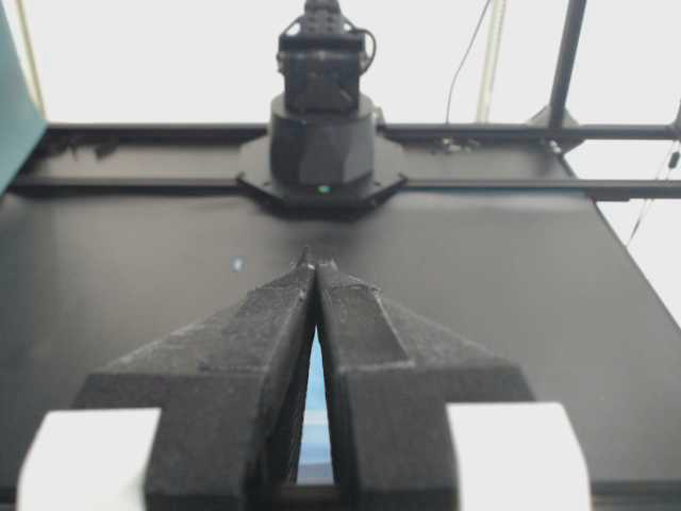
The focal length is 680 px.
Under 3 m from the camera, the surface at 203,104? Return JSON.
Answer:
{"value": true}
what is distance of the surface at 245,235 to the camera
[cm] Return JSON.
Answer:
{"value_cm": 74.0}
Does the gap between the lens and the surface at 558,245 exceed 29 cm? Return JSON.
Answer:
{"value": true}
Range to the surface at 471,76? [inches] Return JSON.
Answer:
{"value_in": 49.1}
